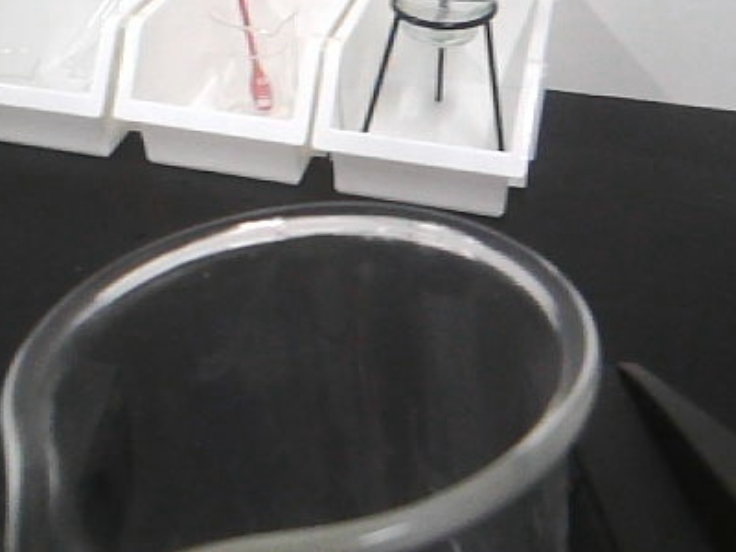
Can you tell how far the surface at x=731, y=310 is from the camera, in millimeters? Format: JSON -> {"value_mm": 613}
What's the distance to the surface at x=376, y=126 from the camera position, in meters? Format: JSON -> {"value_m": 0.757}
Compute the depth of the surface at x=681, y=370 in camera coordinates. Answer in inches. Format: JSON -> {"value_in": 22.4}
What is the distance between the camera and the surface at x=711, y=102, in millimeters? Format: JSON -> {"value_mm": 809}
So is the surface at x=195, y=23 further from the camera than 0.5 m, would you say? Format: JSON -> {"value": true}
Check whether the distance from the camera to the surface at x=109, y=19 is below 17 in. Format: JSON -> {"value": false}
